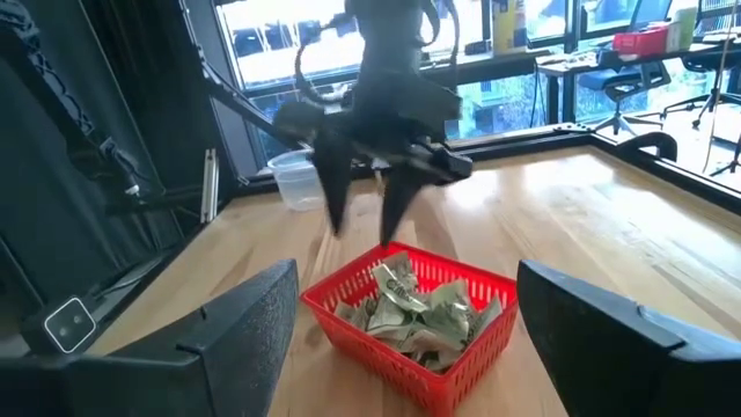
**Question:** For alignment with the basket at (417, 306), is a left correction of the hand required? (yes/no)
**Answer:** No

**Question:** Using the camera on the wrist, should the hand be nudged up or down to point right at the basket at (417, 306)?
**Answer:** down

**Question:** Along the approach direction, how far is the basket at (417, 306) past the fingertips (cm)? No need to be exact. Just the number.
**Answer:** 17

